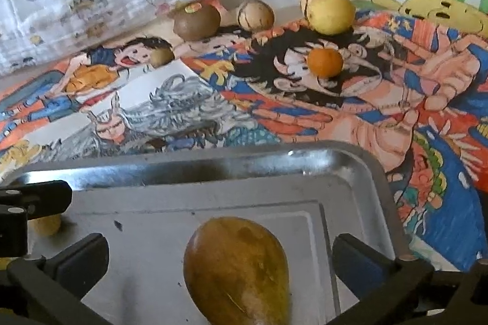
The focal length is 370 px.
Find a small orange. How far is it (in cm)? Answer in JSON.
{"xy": [326, 63], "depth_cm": 35.1}
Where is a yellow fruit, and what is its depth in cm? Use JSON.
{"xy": [331, 13], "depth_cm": 41.3}
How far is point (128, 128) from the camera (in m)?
0.349
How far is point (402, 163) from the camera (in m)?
0.254
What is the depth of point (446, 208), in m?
0.215
